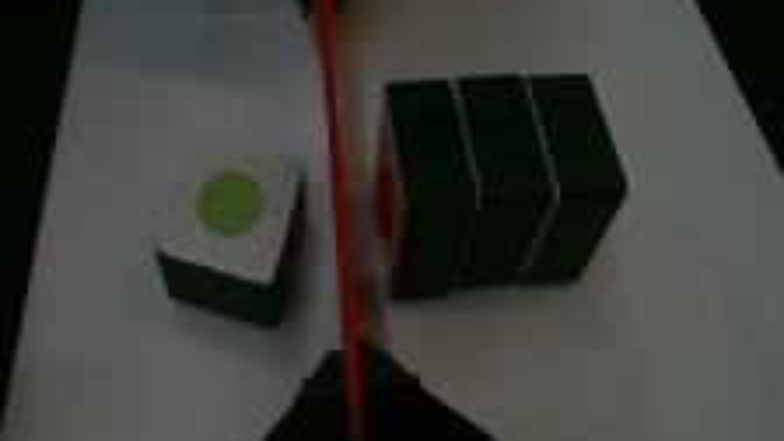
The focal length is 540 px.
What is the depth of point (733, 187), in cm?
19.8
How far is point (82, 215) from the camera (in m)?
0.19
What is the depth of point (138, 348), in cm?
16.8
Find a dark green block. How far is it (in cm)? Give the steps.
Pixel: (502, 127)
Edge pixels: (479, 181), (552, 180)
Apparent size = √((552 − 479)² + (181 − 180)²) = 73 px
Actual size ≈ 2.1 cm
Depth = focal length × actual size ÷ apparent size = 540 × 2.1 ÷ 73 = 15.5 cm
